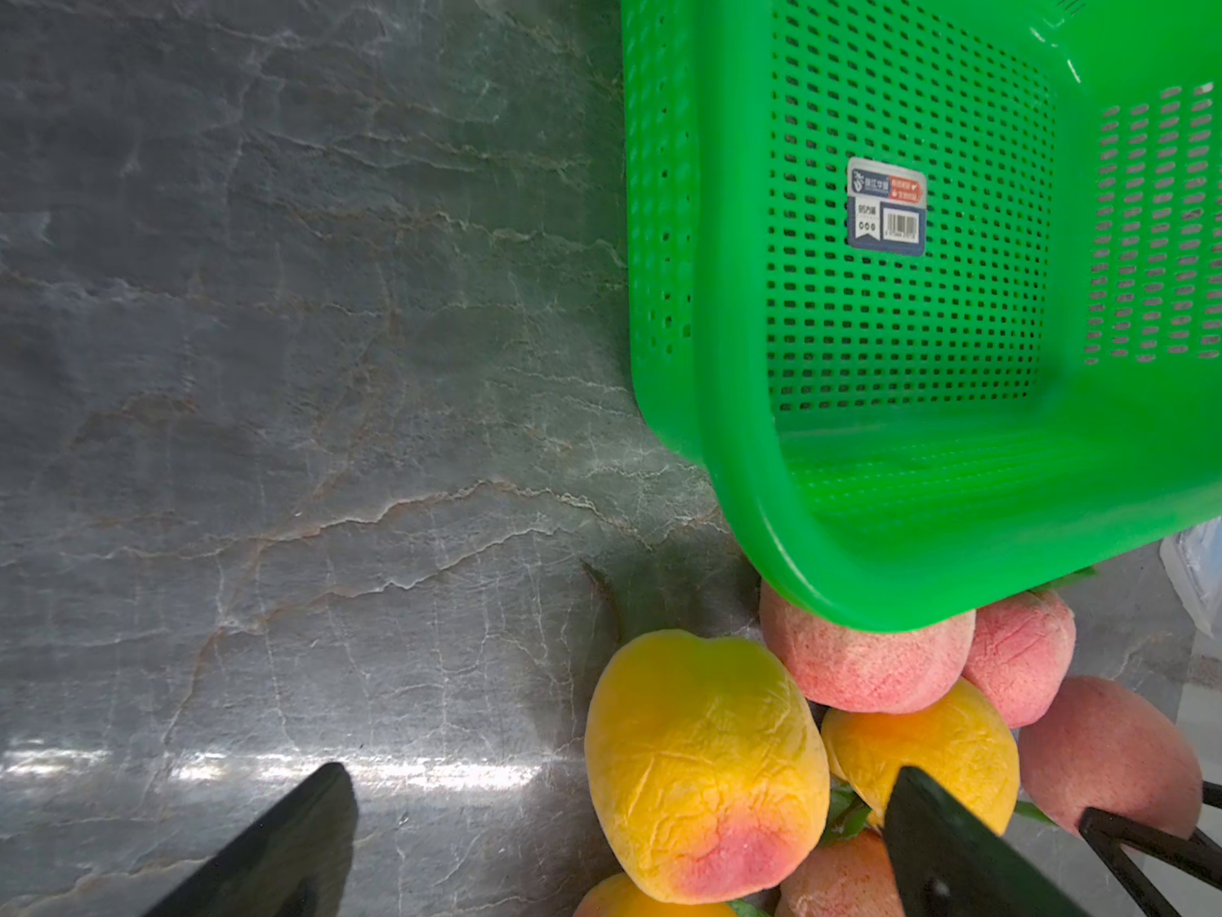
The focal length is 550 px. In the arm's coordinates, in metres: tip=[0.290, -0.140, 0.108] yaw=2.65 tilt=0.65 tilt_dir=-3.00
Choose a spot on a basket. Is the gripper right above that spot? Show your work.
Basket: pixel (961, 417)
Where the gripper would land: (453, 624)
Error right in the picture ≈ 0.269 m
Error up in the picture ≈ 0.063 m
Picture right, in the arm's axes = (cos(yaw), sin(yaw)) = (cos(2.65), sin(2.65)) = (-0.882, 0.472)
Picture up, in the arm's axes = (-sin(yaw), cos(yaw)) = (-0.472, -0.882)
Move = error right × picture right + error up × picture up = 0.269 × (-0.882, 0.472) + 0.063 × (-0.472, -0.882) = (-0.267, 0.071) m
New position = tip + move = (0.290, -0.140) + (-0.267, 0.071) = (0.023, -0.069) m
Length of the move = √((-0.267)² + 0.071²) = 0.276 m
Lined up (within 0.02 m)? 0.276 ≥ 0.02, so no
